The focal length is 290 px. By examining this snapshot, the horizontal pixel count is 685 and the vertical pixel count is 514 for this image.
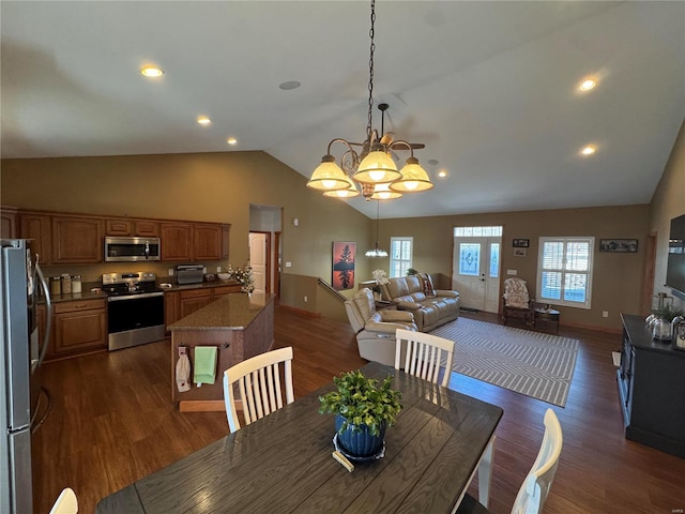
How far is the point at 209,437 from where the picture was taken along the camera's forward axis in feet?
8.21

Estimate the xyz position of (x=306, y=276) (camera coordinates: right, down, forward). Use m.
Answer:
(-0.84, 0.46, 6.91)

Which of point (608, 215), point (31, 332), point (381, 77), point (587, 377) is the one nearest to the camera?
point (31, 332)

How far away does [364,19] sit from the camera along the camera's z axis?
214cm

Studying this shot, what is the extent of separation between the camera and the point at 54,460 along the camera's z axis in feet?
7.13

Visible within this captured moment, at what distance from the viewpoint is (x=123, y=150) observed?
447 centimetres

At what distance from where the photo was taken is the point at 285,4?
1876 millimetres

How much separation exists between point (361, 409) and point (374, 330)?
2.95 metres

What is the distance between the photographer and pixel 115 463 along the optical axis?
7.16 feet

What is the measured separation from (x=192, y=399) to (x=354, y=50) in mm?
3553

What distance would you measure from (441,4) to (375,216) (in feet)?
25.2

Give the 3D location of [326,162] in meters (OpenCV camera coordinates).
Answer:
(-0.11, -0.69, 2.14)

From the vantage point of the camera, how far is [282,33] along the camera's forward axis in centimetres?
217

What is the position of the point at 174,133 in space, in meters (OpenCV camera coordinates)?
(-2.29, -1.69, 4.03)

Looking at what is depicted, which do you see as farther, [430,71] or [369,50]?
[430,71]

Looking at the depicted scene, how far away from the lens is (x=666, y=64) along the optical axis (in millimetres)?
2984

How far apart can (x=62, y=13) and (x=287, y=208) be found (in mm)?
5684

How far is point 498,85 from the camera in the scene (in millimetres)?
3518

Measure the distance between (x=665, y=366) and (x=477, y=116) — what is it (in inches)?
137

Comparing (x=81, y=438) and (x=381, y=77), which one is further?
(x=381, y=77)

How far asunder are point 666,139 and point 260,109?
5.54 m

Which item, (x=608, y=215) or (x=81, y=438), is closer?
(x=81, y=438)

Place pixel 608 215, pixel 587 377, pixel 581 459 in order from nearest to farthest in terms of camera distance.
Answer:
pixel 581 459 → pixel 587 377 → pixel 608 215
